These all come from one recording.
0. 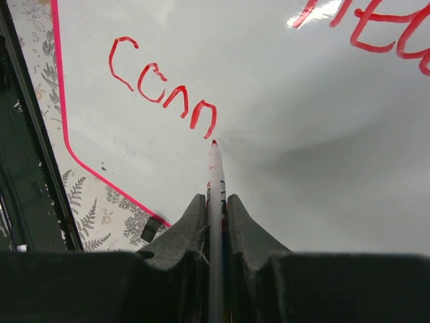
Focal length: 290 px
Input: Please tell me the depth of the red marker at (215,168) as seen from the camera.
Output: 15.9 cm
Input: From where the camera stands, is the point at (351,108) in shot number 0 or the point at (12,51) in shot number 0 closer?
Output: the point at (351,108) in shot number 0
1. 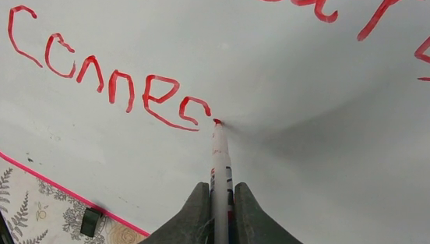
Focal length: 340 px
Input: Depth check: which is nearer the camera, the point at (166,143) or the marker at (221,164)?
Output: the marker at (221,164)
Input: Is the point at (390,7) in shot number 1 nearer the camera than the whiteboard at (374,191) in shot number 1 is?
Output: yes
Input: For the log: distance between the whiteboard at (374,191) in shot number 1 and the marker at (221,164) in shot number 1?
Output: 9.1 cm
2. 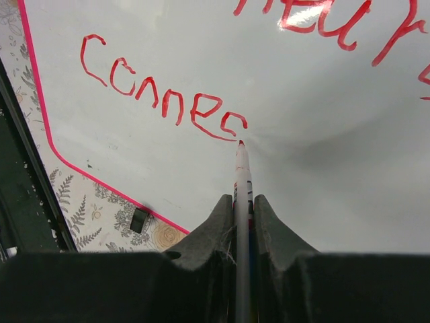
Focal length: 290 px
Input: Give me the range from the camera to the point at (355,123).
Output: 16.3 cm
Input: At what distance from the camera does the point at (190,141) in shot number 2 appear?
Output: 23.2 cm
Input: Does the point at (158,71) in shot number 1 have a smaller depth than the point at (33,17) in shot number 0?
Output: yes
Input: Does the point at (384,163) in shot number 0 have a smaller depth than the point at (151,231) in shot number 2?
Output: yes
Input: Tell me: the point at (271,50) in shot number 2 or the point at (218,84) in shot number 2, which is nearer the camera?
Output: the point at (271,50) in shot number 2
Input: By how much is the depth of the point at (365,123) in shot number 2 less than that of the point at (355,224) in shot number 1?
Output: 3.6 cm
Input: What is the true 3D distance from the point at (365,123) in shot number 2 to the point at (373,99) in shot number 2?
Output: 1.5 cm
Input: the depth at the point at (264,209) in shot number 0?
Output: 22.2 cm
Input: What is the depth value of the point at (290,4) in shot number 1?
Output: 14.6 cm
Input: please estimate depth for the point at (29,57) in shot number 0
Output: 35.9 cm
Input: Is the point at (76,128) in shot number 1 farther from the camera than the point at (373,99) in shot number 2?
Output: yes
